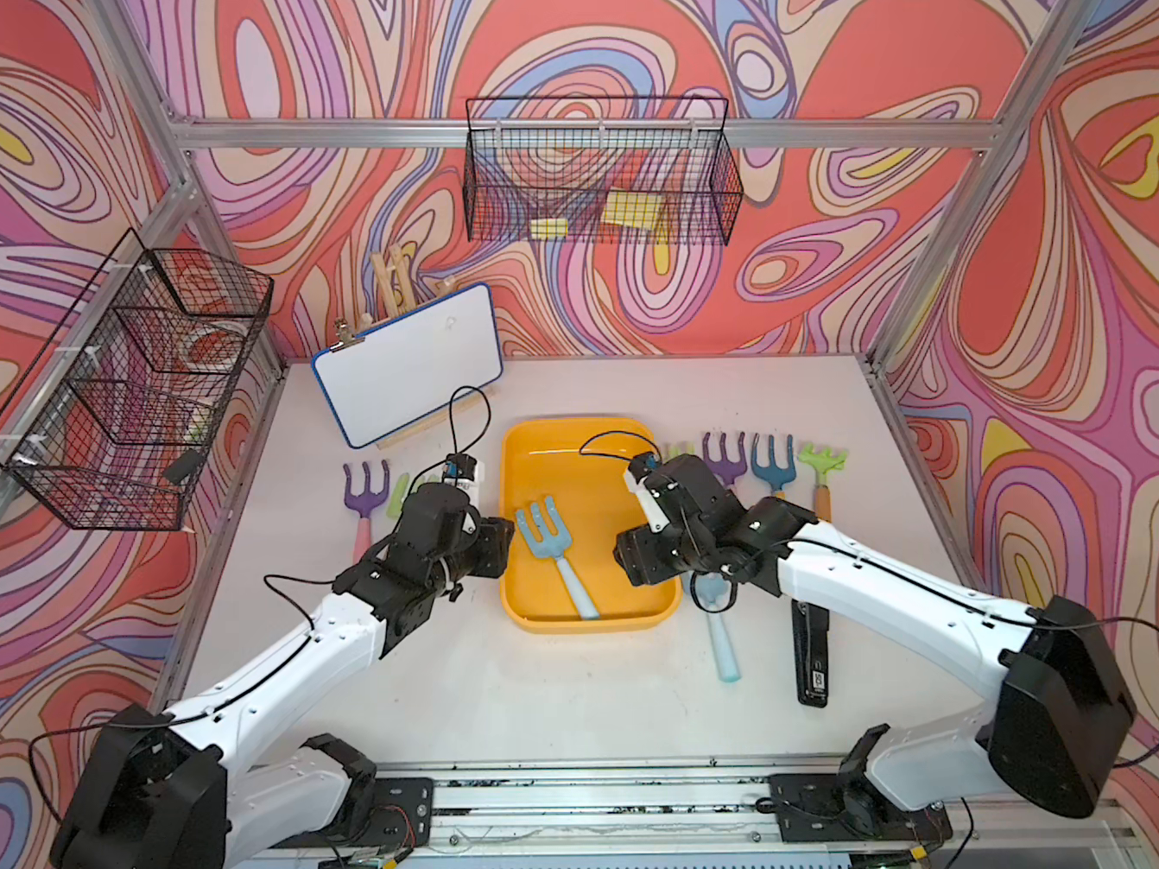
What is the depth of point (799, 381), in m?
1.21
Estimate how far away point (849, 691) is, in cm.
83.3
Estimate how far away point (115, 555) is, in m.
0.82
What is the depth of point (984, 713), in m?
0.52
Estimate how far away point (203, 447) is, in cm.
76.3
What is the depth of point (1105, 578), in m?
0.76
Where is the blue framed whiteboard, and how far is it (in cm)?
(367, 381), 92.8 cm
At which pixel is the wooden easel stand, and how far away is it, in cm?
(392, 288), 92.8 cm
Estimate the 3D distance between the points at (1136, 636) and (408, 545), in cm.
82.7
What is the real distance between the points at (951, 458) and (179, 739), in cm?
112.1
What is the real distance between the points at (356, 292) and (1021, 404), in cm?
106.6
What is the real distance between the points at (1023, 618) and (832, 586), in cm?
12.8
